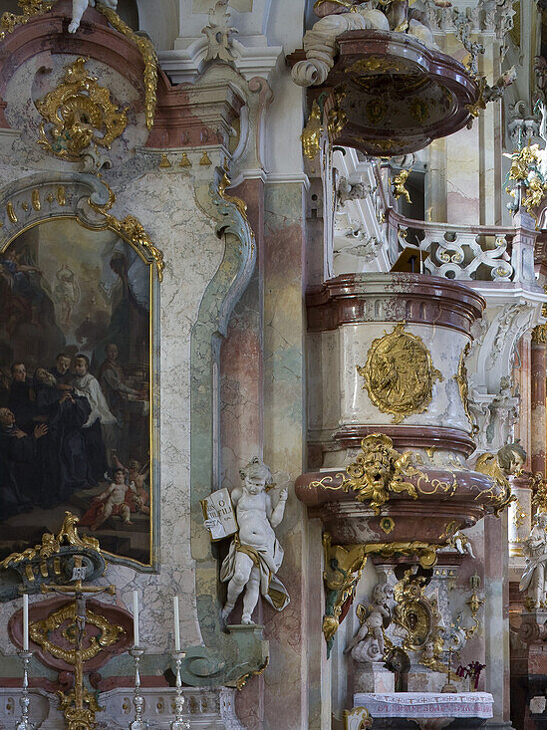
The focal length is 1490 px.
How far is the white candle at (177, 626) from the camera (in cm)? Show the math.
Opposite edges: (176, 595), (177, 651)
Physical size ≈ 36.1 cm
Size in the image = √((177 − 176)² + (651 − 595)²) = 56 px
Distance from the camera = focal length × physical size / size in the image = 1490 × 36.1 / 56 = 960.5 cm
